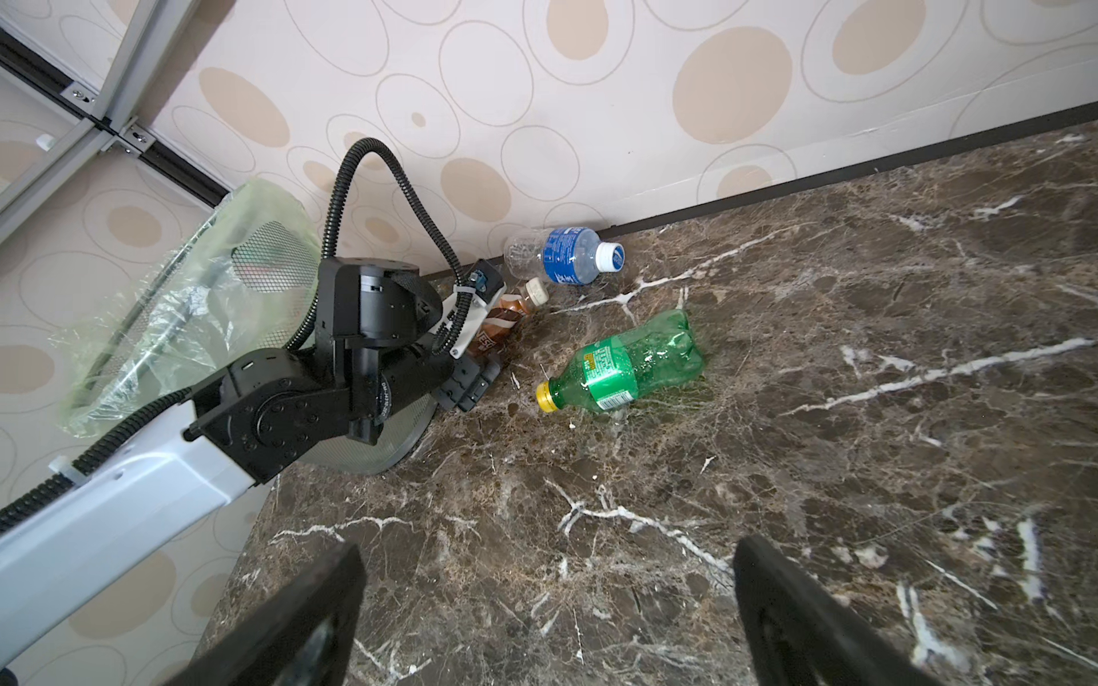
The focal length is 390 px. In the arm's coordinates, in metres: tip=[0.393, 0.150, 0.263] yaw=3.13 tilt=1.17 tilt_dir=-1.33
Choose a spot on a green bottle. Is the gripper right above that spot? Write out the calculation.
Green bottle: pixel (649, 358)
Spot straight below the gripper: (728, 609)
Gap right in the picture ≈ -0.009 m
Gap up in the picture ≈ 0.167 m
Picture right, in the arm's axes = (cos(yaw), sin(yaw)) = (cos(3.13), sin(3.13)) = (-1.000, 0.012)
Picture up, in the arm's axes = (-sin(yaw), cos(yaw)) = (-0.012, -1.000)
Move = gap right × picture right + gap up × picture up = -0.009 × (-1.000, 0.012) + 0.167 × (-0.012, -1.000) = (0.007, -0.167) m
Target = tip + move = (0.393, 0.150) + (0.007, -0.167) = (0.400, -0.017) m
Length of the move = √(0.007² + (-0.167)²) = 0.167 m
Lined up (within 0.02 m)? 0.167 ≥ 0.02, so no
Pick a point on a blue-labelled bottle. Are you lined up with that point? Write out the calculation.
Blue-labelled bottle: pixel (566, 255)
Spot straight below the gripper: (728, 609)
Gap right in the picture ≈ -0.079 m
Gap up in the picture ≈ 0.317 m
Picture right, in the arm's axes = (cos(yaw), sin(yaw)) = (cos(3.13), sin(3.13)) = (-1.000, 0.012)
Picture up, in the arm's axes = (-sin(yaw), cos(yaw)) = (-0.012, -1.000)
Move = gap right × picture right + gap up × picture up = -0.079 × (-1.000, 0.012) + 0.317 × (-0.012, -1.000) = (0.075, -0.318) m
Target = tip + move = (0.393, 0.150) + (0.075, -0.318) = (0.468, -0.168) m
Length of the move = √(0.075² + (-0.318)²) = 0.327 m
Lined up (within 0.02 m)? 0.327 ≥ 0.02, so no
